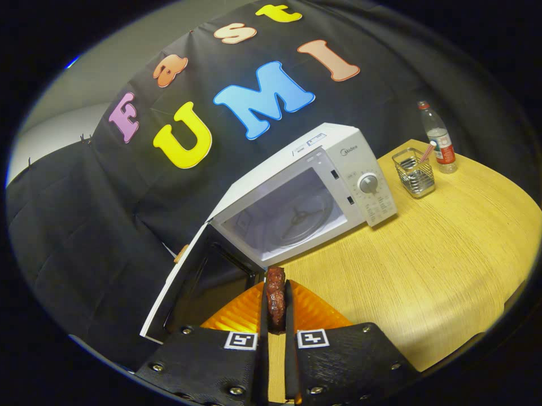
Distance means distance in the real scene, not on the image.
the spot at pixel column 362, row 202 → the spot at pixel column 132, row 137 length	114 cm
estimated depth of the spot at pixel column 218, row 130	74 cm
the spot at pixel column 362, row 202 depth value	34 cm
